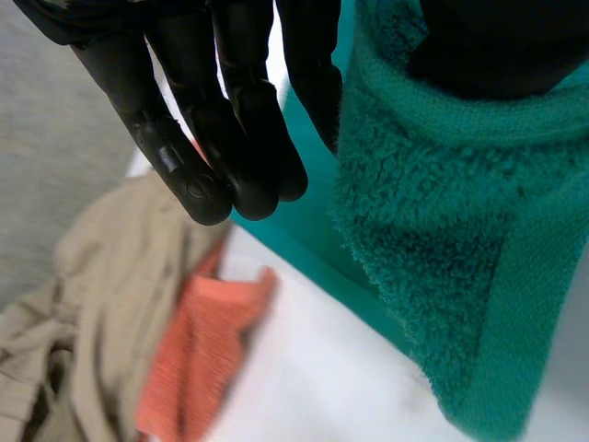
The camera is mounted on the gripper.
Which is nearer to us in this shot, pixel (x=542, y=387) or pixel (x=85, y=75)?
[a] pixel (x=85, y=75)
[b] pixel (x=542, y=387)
[b] pixel (x=542, y=387)
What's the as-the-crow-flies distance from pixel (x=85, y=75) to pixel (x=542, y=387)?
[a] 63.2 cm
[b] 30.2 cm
[a] 63.2 cm
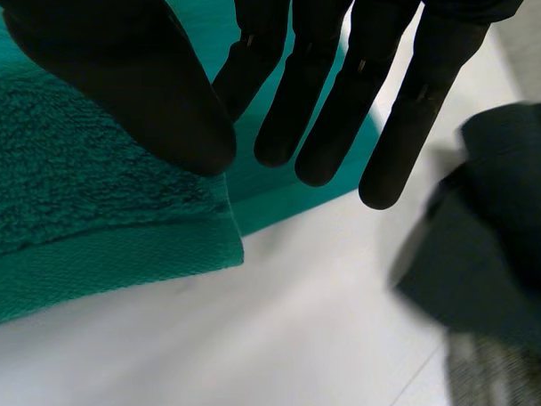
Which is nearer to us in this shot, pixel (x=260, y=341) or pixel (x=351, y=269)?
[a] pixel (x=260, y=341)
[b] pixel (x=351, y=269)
[a] pixel (x=260, y=341)
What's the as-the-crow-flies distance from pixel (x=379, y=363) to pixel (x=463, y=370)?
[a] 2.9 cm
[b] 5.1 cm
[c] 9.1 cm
[c] 9.1 cm
